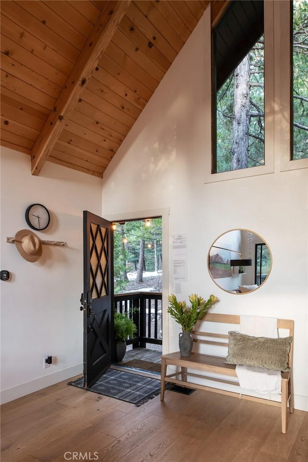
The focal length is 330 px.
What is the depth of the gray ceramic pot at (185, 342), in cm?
355.9
